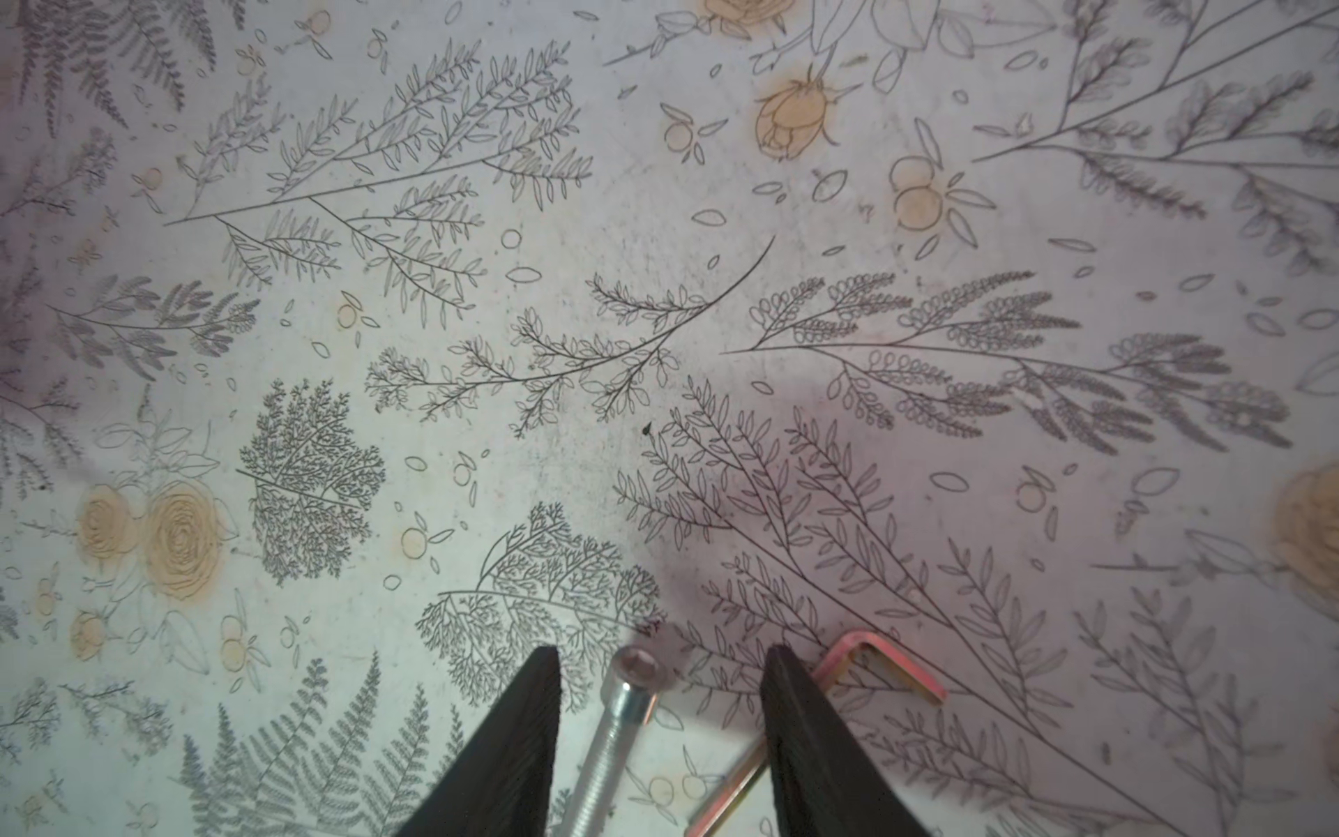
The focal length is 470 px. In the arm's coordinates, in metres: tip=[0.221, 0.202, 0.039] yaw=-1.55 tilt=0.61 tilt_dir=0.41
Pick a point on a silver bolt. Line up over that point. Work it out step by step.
Silver bolt: pixel (618, 716)
Spot straight below the gripper: (686, 624)
Error right in the picture: about -0.014 m
Error up in the picture: about -0.018 m
Picture right, in the arm's axes = (cos(yaw), sin(yaw)) = (cos(-1.55), sin(-1.55)) = (0.021, -1.000)
Picture up, in the arm's axes = (-sin(yaw), cos(yaw)) = (1.000, 0.021)
Move = error right * picture right + error up * picture up = -0.014 * (0.021, -1.000) + (-0.018) * (1.000, 0.021) = (-0.018, 0.014) m
Target = tip + move = (0.221, 0.202) + (-0.018, 0.014) = (0.203, 0.216) m
Length of the move = sqrt((-0.018)^2 + 0.014^2) = 0.023 m
Lined up before the move (within 0.02 m)? 0.023 >= 0.02, so no
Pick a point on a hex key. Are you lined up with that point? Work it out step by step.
Hex key: pixel (904, 671)
Spot straight below the gripper: (686, 624)
Error right in the picture: about 0.051 m
Error up in the picture: about -0.004 m
Picture right, in the arm's axes = (cos(yaw), sin(yaw)) = (cos(-1.55), sin(-1.55)) = (0.021, -1.000)
Picture up, in the arm's axes = (-sin(yaw), cos(yaw)) = (1.000, 0.021)
Move = error right * picture right + error up * picture up = 0.051 * (0.021, -1.000) + (-0.004) * (1.000, 0.021) = (-0.003, -0.051) m
Target = tip + move = (0.221, 0.202) + (-0.003, -0.051) = (0.218, 0.151) m
Length of the move = sqrt((-0.003)^2 + (-0.051)^2) = 0.051 m
Lined up (within 0.02 m)? 0.051 >= 0.02, so no
